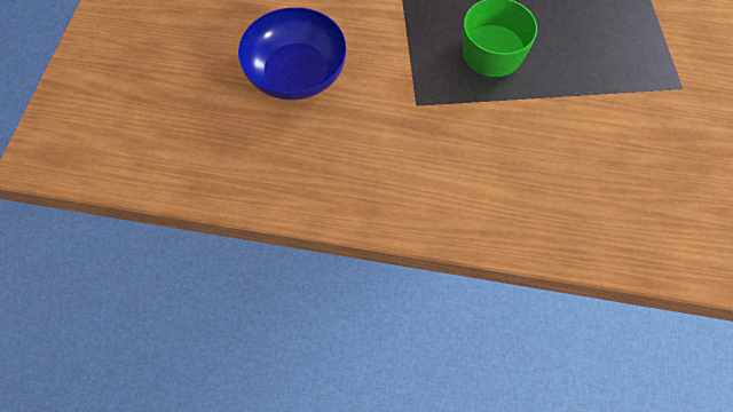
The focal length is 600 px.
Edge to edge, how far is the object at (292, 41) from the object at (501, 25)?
~11.5 centimetres
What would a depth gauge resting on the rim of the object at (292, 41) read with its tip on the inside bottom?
~3.0 centimetres
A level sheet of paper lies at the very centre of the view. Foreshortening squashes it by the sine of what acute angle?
~65 degrees
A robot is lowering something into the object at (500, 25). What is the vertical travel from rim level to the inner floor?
~3.4 centimetres
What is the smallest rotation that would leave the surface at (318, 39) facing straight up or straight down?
~39 degrees
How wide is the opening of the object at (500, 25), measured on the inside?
~6.7 centimetres
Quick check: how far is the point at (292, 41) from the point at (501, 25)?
~21.5 centimetres
